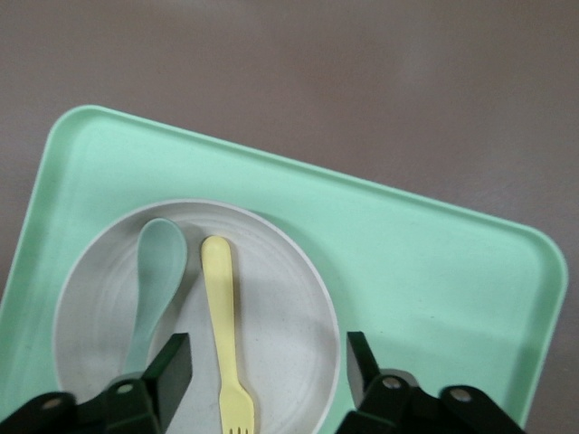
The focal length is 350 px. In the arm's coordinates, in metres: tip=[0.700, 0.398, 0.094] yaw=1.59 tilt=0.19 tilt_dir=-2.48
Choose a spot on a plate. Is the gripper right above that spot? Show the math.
Plate: at (286, 325)
Spot straight below the gripper: (289, 306)
Error right in the image ~ -0.003 m
Error up in the image ~ -0.013 m
Image right, in the arm's axes = (cos(yaw), sin(yaw)) = (cos(1.59), sin(1.59)) = (-0.019, 1.000)
Image up, in the arm's axes = (-sin(yaw), cos(yaw)) = (-1.000, -0.019)
Move = error right * image right + error up * image up = -0.003 * (-0.019, 1.000) + (-0.013) * (-1.000, -0.019) = (0.013, -0.003) m
Target = tip + move = (0.700, 0.398) + (0.013, -0.003) = (0.713, 0.395) m
Length of the move = sqrt(0.013**2 + (-0.003)**2) = 0.013 m
Lined up (within 0.02 m)? 0.013 < 0.02, so yes
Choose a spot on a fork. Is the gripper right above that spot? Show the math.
Fork: at (236, 402)
Spot straight below the gripper: (289, 306)
Error right in the image ~ -0.038 m
Error up in the image ~ -0.067 m
Image right, in the arm's axes = (cos(yaw), sin(yaw)) = (cos(1.59), sin(1.59)) = (-0.019, 1.000)
Image up, in the arm's axes = (-sin(yaw), cos(yaw)) = (-1.000, -0.019)
Move = error right * image right + error up * image up = -0.038 * (-0.019, 1.000) + (-0.067) * (-1.000, -0.019) = (0.068, -0.037) m
Target = tip + move = (0.700, 0.398) + (0.068, -0.037) = (0.768, 0.361) m
Length of the move = sqrt(0.068**2 + (-0.037)**2) = 0.077 m
Lined up (within 0.02 m)? 0.077 >= 0.02, so no
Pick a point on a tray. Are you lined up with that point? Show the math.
Tray: at (453, 289)
Spot straight below the gripper: (289, 306)
Error right in the image ~ 0.114 m
Error up in the image ~ 0.011 m
Image right, in the arm's axes = (cos(yaw), sin(yaw)) = (cos(1.59), sin(1.59)) = (-0.019, 1.000)
Image up, in the arm's axes = (-sin(yaw), cos(yaw)) = (-1.000, -0.019)
Move = error right * image right + error up * image up = 0.114 * (-0.019, 1.000) + 0.011 * (-1.000, -0.019) = (-0.013, 0.114) m
Target = tip + move = (0.700, 0.398) + (-0.013, 0.114) = (0.687, 0.512) m
Length of the move = sqrt((-0.013)**2 + 0.114**2) = 0.115 m
Lined up (within 0.02 m)? 0.115 >= 0.02, so no
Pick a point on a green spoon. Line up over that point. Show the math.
Green spoon: at (161, 249)
Spot straight below the gripper: (289, 306)
Error right in the image ~ -0.084 m
Error up in the image ~ 0.044 m
Image right, in the arm's axes = (cos(yaw), sin(yaw)) = (cos(1.59), sin(1.59)) = (-0.019, 1.000)
Image up, in the arm's axes = (-sin(yaw), cos(yaw)) = (-1.000, -0.019)
Move = error right * image right + error up * image up = -0.084 * (-0.019, 1.000) + 0.044 * (-1.000, -0.019) = (-0.042, -0.085) m
Target = tip + move = (0.700, 0.398) + (-0.042, -0.085) = (0.658, 0.313) m
Length of the move = sqrt((-0.042)**2 + (-0.085)**2) = 0.095 m
Lined up before moving (within 0.02 m)? 0.095 >= 0.02, so no
